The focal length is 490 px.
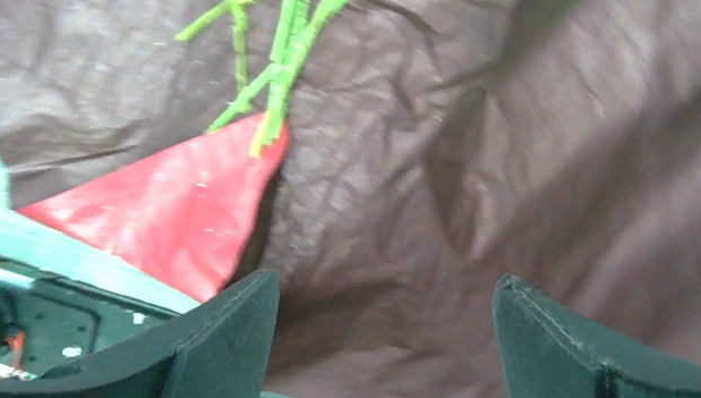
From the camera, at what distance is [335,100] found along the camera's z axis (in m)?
0.39

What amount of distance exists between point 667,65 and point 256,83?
0.28 m

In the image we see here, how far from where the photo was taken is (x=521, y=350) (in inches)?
4.53

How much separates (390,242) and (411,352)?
0.278ft

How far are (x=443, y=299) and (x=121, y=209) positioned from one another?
0.893ft

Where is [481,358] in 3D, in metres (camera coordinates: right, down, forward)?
(0.080, 0.097, 0.286)

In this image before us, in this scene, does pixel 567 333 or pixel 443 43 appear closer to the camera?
pixel 567 333

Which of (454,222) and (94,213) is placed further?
(94,213)

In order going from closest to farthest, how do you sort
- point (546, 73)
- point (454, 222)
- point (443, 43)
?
point (546, 73) < point (454, 222) < point (443, 43)

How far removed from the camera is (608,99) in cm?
25.8

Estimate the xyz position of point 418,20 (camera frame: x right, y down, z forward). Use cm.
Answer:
(5.2, -13.4, 37.4)

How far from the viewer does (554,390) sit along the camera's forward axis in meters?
0.09

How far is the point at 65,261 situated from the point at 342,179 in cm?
25.8

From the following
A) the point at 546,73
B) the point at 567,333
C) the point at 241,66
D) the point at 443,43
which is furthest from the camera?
the point at 241,66

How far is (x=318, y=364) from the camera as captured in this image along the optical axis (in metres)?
0.36

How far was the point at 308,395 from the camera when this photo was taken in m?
0.36

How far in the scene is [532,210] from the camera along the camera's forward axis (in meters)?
0.28

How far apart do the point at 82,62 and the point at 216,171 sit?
0.444 feet

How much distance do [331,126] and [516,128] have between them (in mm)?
158

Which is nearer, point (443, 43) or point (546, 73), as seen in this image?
point (546, 73)

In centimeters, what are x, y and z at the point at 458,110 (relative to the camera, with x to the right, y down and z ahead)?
(8.1, -6.6, 36.6)

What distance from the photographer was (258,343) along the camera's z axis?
0.436ft

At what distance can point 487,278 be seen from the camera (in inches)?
11.66
